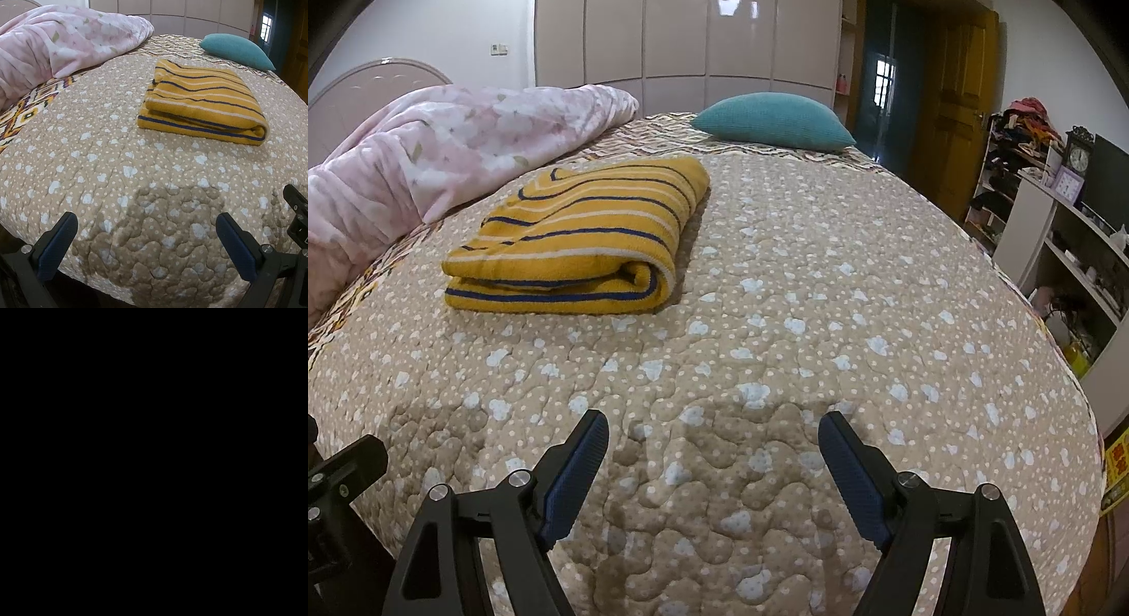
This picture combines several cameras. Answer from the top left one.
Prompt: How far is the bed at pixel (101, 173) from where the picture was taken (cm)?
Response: About 18.6 cm.

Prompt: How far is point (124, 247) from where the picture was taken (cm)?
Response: About 13.4 cm.

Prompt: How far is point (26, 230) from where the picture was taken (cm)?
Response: About 13.8 cm.

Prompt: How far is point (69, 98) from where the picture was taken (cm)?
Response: About 32.9 cm.

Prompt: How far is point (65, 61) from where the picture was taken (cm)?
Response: About 41.6 cm.

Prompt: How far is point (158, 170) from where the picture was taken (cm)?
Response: About 19.8 cm.

